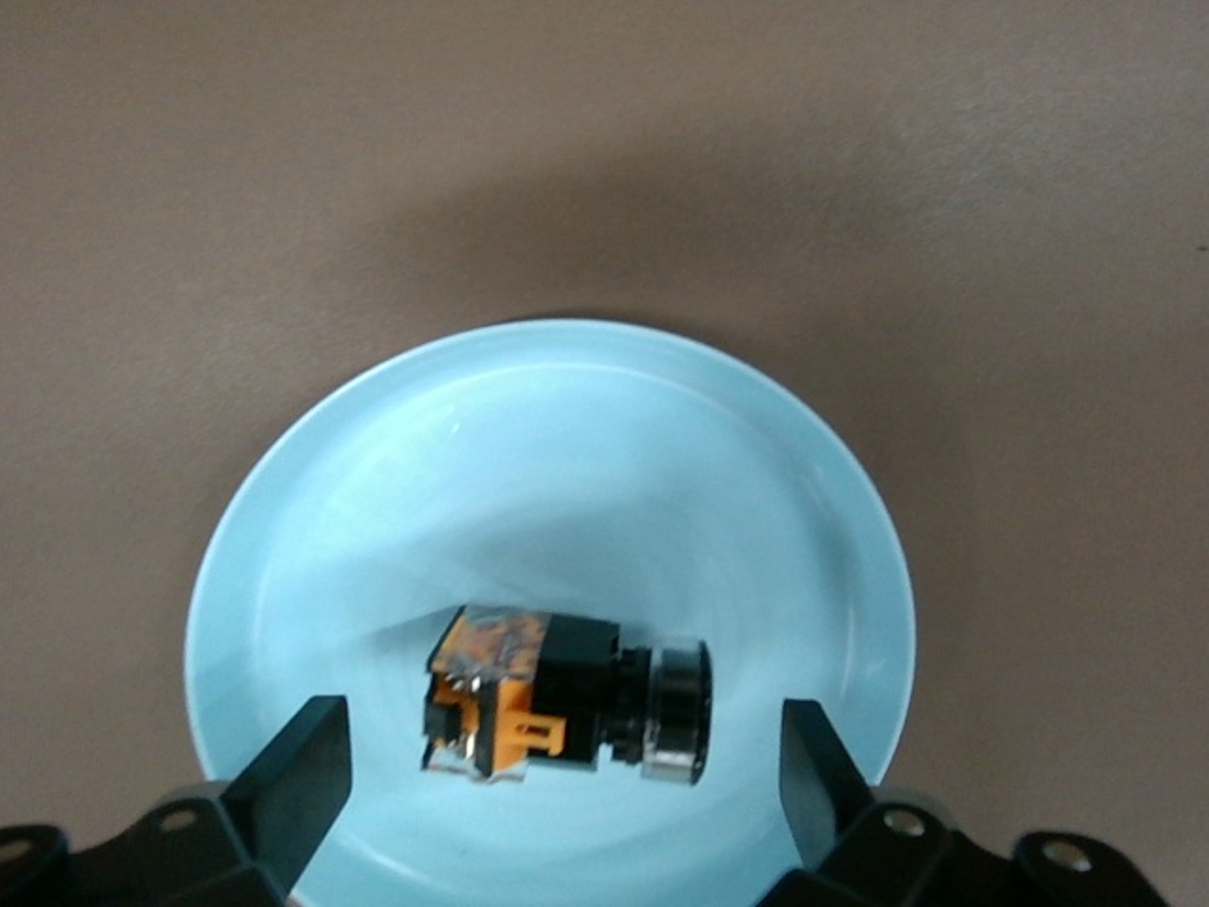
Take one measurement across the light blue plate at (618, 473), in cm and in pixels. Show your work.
True size ≈ 17.9 cm
Edges: (191, 614), (911, 614)
Size in the image = 911 - 191 = 720 px
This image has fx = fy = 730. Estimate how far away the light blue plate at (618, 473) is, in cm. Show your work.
Depth = focal length * true size / size in the image = 730 * 17.9 / 720 = 18.1 cm
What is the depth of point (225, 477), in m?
0.185
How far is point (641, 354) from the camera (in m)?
0.171
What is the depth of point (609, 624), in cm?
19.1
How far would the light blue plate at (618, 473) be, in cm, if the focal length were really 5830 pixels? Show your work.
Depth = focal length * true size / size in the image = 5830 * 17.9 / 720 = 144.9 cm
